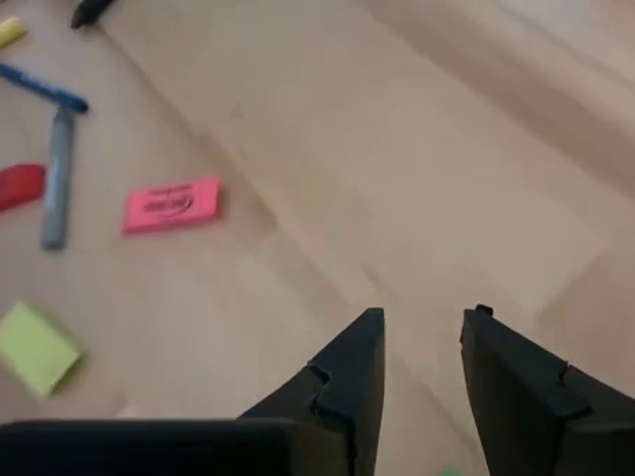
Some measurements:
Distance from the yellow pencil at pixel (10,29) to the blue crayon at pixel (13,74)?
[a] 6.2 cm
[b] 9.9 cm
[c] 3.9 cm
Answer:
c
